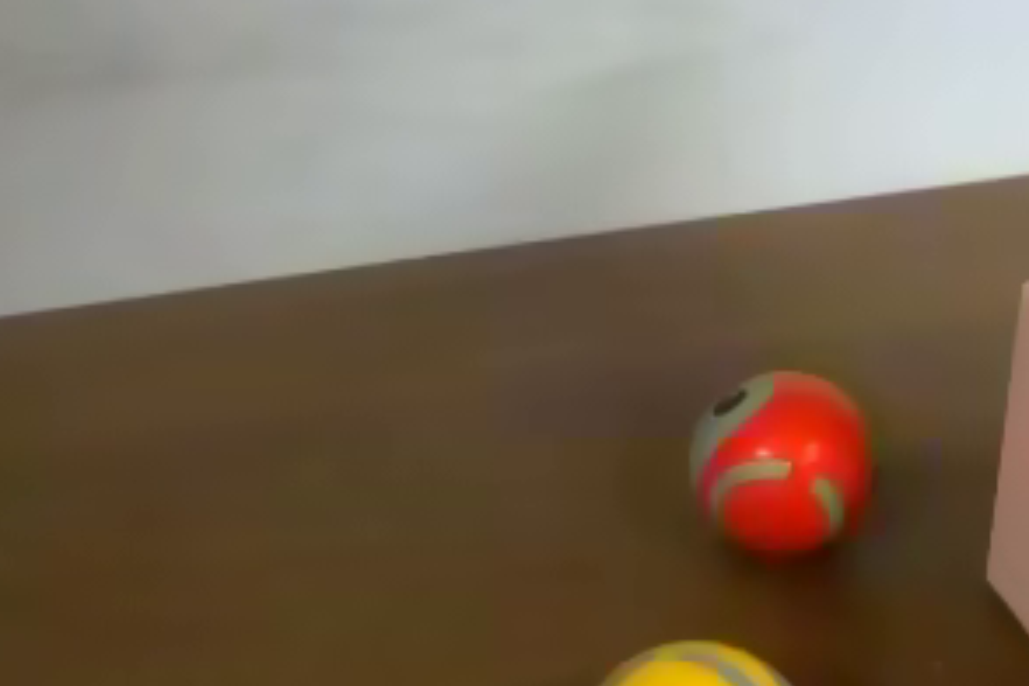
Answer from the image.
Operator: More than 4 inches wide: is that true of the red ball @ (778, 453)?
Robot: No
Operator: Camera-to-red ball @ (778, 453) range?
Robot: Approximately 13.7 inches
